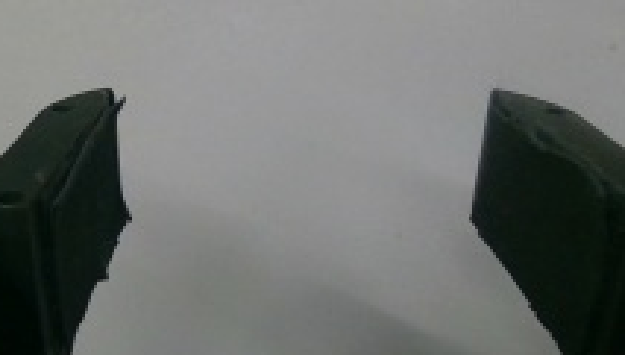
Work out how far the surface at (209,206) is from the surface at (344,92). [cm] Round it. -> about 5 centimetres
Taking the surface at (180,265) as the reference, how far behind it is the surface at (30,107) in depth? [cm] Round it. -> about 3 centimetres
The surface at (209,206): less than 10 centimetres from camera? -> no
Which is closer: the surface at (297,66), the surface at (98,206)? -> the surface at (98,206)
